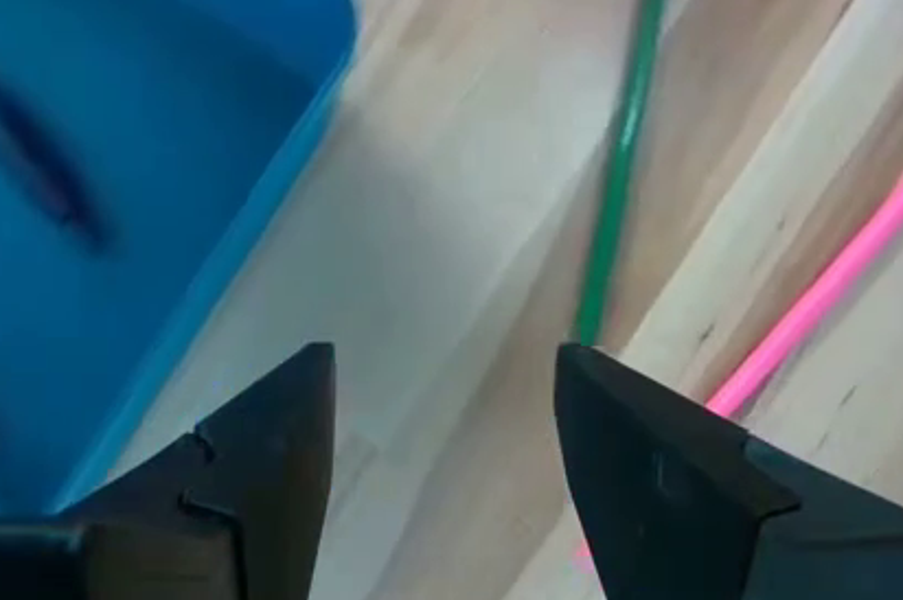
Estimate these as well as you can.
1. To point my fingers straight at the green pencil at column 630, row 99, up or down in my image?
up
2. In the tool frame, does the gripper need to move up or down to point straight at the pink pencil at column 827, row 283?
down
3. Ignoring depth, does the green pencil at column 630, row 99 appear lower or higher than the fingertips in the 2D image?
Higher.
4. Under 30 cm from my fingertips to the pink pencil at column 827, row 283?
Yes.
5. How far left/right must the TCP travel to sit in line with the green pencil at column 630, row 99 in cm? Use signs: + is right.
+6.5
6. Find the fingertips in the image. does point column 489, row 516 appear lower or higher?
Lower.
